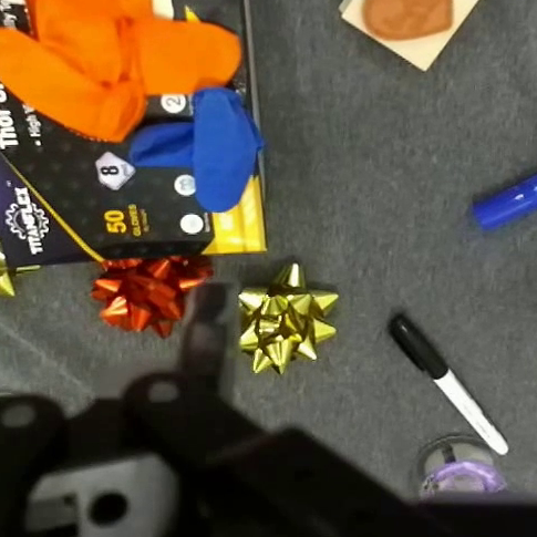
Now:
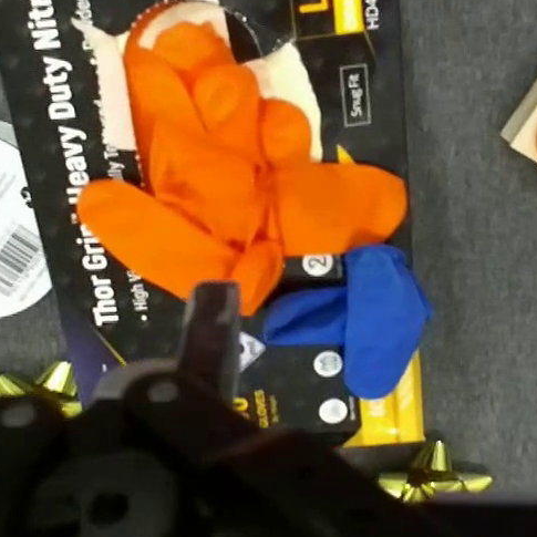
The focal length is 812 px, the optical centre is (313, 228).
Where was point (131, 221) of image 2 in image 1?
[22, 62]
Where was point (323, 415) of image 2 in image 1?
[184, 227]
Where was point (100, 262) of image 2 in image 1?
[0, 96]
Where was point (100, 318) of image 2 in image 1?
[3, 142]
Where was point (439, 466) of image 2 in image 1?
[294, 283]
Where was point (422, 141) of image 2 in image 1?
[274, 10]
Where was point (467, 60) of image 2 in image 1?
out of view
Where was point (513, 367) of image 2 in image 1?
[355, 204]
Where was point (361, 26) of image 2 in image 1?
out of view
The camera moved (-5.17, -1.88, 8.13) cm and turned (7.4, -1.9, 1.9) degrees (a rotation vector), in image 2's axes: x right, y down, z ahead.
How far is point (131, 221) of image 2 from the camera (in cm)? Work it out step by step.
In image 1: (22, 62)
Lens distortion: small
Corrected for the turn = (22, 62) rotated by (-7.4, 1.9, -1.9) degrees = (53, 179)
Parallax in x = 53 - 131 = -78 px
Pixels from centre = 53 - 313 = -260 px
Depth = (focal length * move right - pixels from centre * move ahead) / parallax = (812 * (-5.17) - (-260) * 8.13) / (-78) = (-4198.04 - (-2113.8)) / (-78) = -2084.24 / (-78) = 26.7 cm
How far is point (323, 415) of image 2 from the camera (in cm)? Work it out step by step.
In image 1: (184, 227)
Lens distortion: small
Corrected for the turn = (184, 227) rotated by (-7.4, 1.9, -1.9) degrees = (212, 336)
Parallax in x = 212 - 323 = -111 px
Pixels from centre = 212 - 313 = -101 px
Depth = (focal length * move right - pixels from centre * move ahead) / parallax = (812 * (-5.17) - (-101) * 8.13) / (-111) = (-4198.04 - (-821.13)) / (-111) = -3376.91 / (-111) = 30.4 cm
